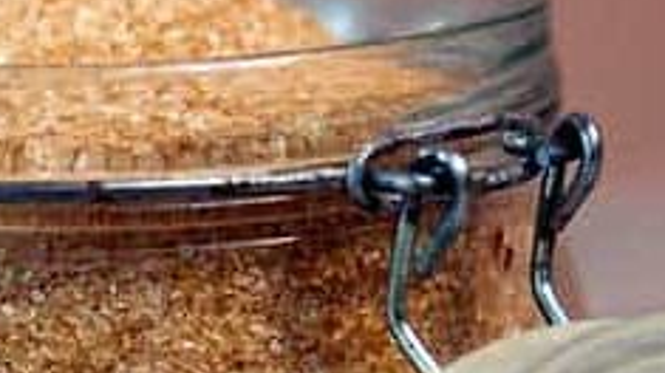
[request] How much distance lies between the spot at x=94, y=26 and the jar rim at x=100, y=117, point to point?
a. 57 millimeters
b. 29 millimeters
[reply] b
[request] How much distance lies between the metal clasp at x=451, y=199 and the spot at x=108, y=100, point to point?
a. 39 millimeters
b. 82 millimeters
[reply] a
[request] How much distance lies between the spot at x=94, y=235 and the spot at x=182, y=162, point to point?
a. 13 millimeters
b. 23 millimeters
[reply] a
[request] What distance separates the metal clasp at x=451, y=199 from the camera?
a. 256 millimeters
b. 429 millimeters
[reply] b
[request] camera to the spot at x=108, y=100 distance pls
a. 720 millimeters
b. 429 millimeters
[reply] b
